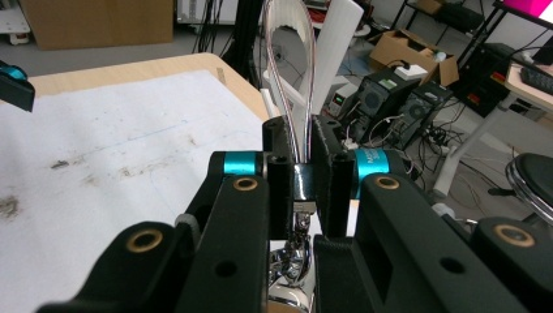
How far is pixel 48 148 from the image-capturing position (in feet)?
1.143

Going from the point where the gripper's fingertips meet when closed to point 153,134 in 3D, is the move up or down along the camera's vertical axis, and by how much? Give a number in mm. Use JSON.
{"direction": "up", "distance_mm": 37}

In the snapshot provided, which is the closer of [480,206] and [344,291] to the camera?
[344,291]

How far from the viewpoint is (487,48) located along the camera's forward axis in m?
2.185

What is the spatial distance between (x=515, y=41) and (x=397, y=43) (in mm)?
958

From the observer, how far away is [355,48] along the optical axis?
8.865ft

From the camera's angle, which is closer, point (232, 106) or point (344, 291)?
point (344, 291)

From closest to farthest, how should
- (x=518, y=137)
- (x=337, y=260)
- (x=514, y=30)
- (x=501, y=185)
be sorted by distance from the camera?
(x=337, y=260) < (x=518, y=137) < (x=501, y=185) < (x=514, y=30)

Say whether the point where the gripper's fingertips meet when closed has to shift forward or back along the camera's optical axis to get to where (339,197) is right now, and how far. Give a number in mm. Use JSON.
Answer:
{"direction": "back", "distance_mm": 23}

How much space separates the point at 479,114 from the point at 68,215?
2766mm

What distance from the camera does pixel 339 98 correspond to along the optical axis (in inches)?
65.89

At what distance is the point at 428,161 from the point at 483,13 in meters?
1.538

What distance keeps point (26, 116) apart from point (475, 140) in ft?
5.798

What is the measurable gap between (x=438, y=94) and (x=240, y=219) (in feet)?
5.753

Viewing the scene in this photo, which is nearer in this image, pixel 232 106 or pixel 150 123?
pixel 150 123

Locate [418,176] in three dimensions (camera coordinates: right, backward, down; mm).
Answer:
(755, -1506, 110)

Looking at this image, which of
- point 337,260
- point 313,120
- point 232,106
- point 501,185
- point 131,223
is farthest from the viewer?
point 501,185

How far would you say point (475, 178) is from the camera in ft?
5.363

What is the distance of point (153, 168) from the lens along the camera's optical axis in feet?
1.191

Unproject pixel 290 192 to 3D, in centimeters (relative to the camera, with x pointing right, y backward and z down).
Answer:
(0.4, -9.1, 1.2)

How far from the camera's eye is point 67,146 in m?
0.355

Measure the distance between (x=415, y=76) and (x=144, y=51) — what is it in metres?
1.717

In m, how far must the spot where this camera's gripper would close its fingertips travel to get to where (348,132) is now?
1.563

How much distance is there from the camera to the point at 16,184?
306mm

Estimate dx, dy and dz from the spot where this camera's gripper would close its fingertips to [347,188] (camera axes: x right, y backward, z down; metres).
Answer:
(0.013, 0.024, 0.004)

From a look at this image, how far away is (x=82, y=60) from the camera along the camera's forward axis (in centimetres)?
168.1

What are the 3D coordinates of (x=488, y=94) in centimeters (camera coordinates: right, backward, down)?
(167.4, -221.9, -48.6)
